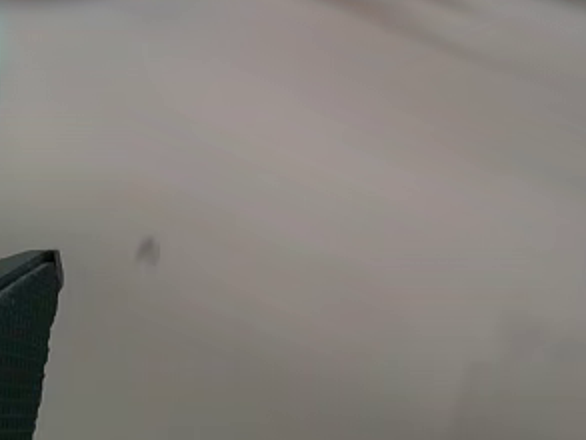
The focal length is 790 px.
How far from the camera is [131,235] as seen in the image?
25.2 cm

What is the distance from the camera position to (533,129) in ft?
1.071

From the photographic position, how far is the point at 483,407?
213 mm

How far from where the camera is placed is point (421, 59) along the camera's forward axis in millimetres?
358

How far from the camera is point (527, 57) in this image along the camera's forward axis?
368 mm

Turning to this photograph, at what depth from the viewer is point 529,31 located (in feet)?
1.267
